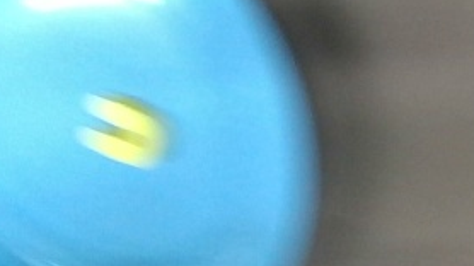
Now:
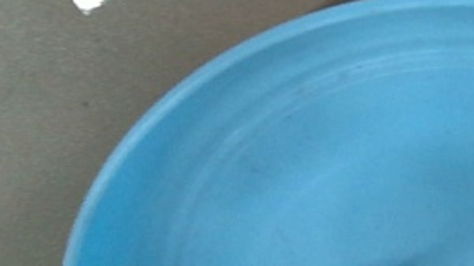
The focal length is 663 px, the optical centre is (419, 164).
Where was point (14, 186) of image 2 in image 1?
out of view
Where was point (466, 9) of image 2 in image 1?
out of view
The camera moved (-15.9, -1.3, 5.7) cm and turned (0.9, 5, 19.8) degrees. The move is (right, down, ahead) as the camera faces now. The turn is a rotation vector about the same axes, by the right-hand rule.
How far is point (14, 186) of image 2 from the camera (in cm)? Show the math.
Match in image 1: out of view, so can't triangulate
Depth by eye: about 17.6 cm
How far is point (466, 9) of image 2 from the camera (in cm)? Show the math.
Match in image 1: out of view, so can't triangulate
Depth by eye: about 13.6 cm
